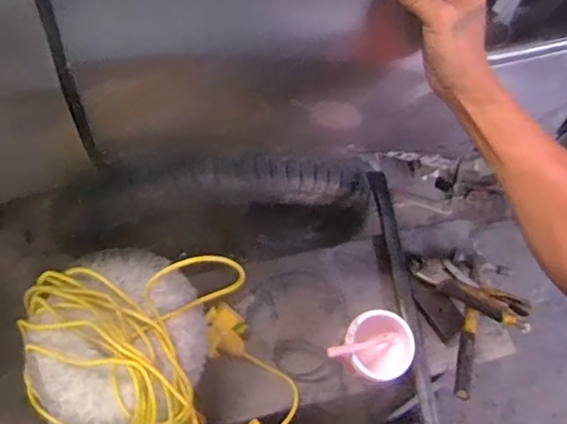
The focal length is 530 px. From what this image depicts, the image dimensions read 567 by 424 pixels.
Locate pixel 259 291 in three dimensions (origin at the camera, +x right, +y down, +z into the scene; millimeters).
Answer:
(-40, 132, 877)

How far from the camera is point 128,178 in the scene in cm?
86.5

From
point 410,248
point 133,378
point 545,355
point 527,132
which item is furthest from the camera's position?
point 545,355

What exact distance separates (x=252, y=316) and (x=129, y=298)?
0.23 m

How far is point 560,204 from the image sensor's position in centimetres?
44.5

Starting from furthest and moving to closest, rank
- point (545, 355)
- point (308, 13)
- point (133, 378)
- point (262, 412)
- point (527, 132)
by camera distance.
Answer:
point (545, 355), point (262, 412), point (133, 378), point (308, 13), point (527, 132)

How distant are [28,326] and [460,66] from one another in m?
0.63

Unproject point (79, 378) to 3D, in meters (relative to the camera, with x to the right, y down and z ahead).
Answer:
(-0.265, 0.216, 0.694)

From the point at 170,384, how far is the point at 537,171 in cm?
49.9

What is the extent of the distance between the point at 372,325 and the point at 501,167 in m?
0.46

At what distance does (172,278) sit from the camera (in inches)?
28.60

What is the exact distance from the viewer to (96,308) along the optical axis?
2.280ft

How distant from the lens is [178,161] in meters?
0.84

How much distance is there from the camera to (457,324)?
88.9 centimetres

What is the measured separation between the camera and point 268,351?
2.800 feet

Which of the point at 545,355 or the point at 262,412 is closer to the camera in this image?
the point at 262,412

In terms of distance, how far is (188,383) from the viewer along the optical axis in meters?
0.70

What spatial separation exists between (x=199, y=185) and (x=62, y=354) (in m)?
0.34

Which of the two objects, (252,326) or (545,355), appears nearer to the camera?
(252,326)

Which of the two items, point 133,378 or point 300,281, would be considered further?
point 300,281

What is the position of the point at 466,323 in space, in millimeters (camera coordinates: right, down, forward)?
(299, 182, 872)

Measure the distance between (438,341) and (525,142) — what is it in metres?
0.52

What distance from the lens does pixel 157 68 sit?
0.56m
